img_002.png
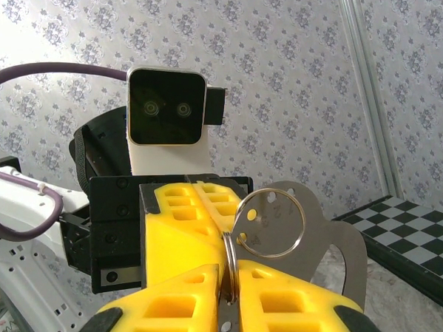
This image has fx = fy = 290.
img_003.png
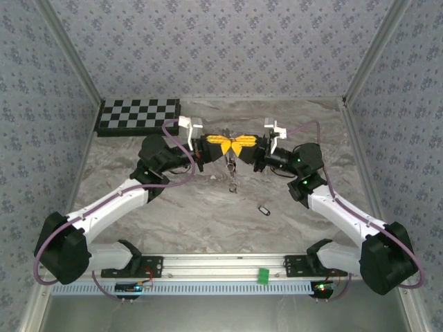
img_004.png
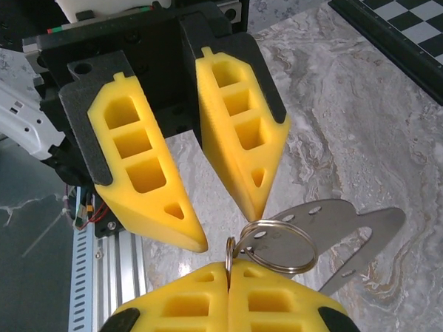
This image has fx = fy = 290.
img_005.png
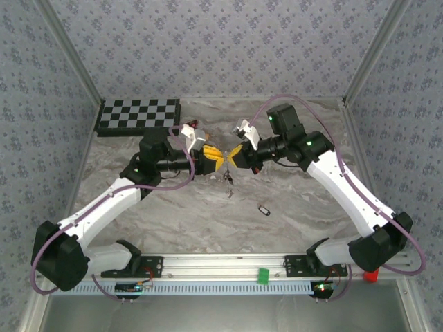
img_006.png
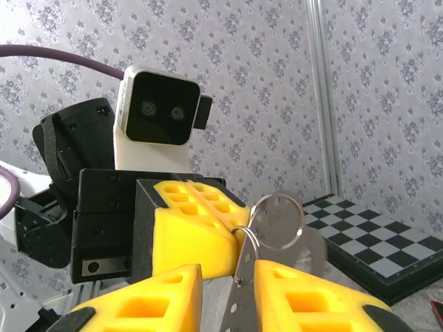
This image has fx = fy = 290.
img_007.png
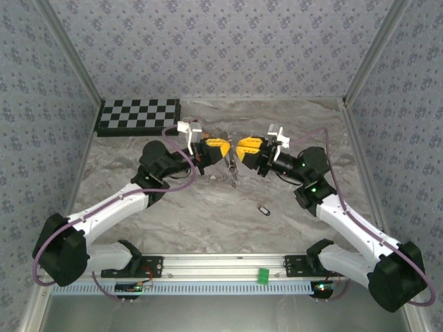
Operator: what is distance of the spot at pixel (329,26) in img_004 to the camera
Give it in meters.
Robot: 0.591
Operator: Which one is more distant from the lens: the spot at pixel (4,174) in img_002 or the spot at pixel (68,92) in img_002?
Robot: spot at pixel (68,92) in img_002
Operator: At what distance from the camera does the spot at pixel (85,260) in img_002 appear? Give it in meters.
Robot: 0.269
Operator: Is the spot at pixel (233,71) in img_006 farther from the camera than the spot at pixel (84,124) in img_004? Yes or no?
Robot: Yes.
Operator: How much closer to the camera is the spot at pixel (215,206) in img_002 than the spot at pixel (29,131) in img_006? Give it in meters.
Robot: 0.512
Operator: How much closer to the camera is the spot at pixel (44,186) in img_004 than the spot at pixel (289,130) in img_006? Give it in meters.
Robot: 0.241
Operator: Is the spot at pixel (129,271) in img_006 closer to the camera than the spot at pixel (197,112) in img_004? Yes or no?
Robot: No.
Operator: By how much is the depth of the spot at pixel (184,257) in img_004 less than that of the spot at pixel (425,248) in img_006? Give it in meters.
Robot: 0.114
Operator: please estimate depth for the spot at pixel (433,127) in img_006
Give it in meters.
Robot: 0.575
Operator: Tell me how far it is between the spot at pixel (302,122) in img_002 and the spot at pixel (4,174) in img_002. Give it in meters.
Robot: 0.652
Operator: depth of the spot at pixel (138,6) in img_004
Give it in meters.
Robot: 0.129
